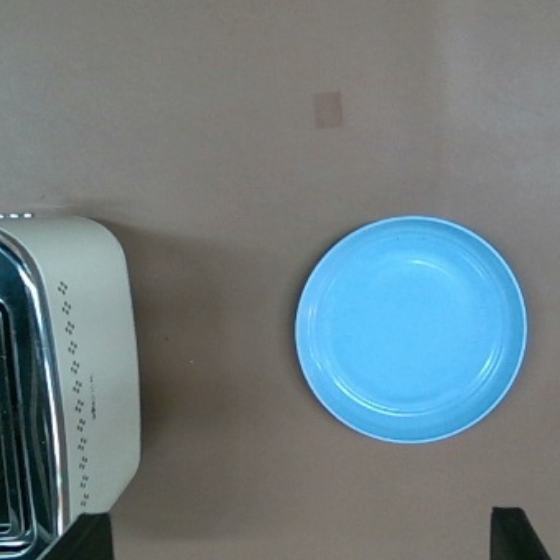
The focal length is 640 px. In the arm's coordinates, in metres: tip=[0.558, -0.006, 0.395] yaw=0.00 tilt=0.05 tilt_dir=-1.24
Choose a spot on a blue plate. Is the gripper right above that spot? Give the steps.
Blue plate: at (412, 317)
Going straight down, the gripper lands at: (326, 294)
Error right in the picture ≈ 0.074 m
Error up in the picture ≈ -0.023 m
Picture right, in the arm's axes = (cos(yaw), sin(yaw)) = (cos(0.00), sin(0.00)) = (1.000, 0.000)
Picture up, in the arm's axes = (-sin(yaw), cos(yaw)) = (0.000, 1.000)
Move = error right · picture right + error up · picture up = 0.074 · (1.000, 0.000) + (-0.023) · (0.000, 1.000) = (0.074, -0.023) m
Goal = tip + move = (0.558, -0.006) + (0.074, -0.023) = (0.632, -0.029) m
Length of the move = √(0.074² + (-0.023)²) = 0.077 m
Lined up (within 0.02 m)? 0.077 ≥ 0.02, so no
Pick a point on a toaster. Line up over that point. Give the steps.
Toaster: at (9, 305)
Going straight down, the gripper lands at: (326, 294)
Error right in the picture ≈ -0.185 m
Error up in the picture ≈ 0.024 m
Picture right, in the arm's axes = (cos(yaw), sin(yaw)) = (cos(0.00), sin(0.00)) = (1.000, 0.000)
Picture up, in the arm's axes = (-sin(yaw), cos(yaw)) = (0.000, 1.000)
Move = error right · picture right + error up · picture up = -0.185 · (1.000, 0.000) + 0.024 · (0.000, 1.000) = (-0.185, 0.024) m
Goal = tip + move = (0.558, -0.006) + (-0.185, 0.024) = (0.373, 0.018) m
Length of the move = √((-0.185)² + 0.024²) = 0.187 m
Lined up already (within 0.02 m)? 0.187 ≥ 0.02, so no
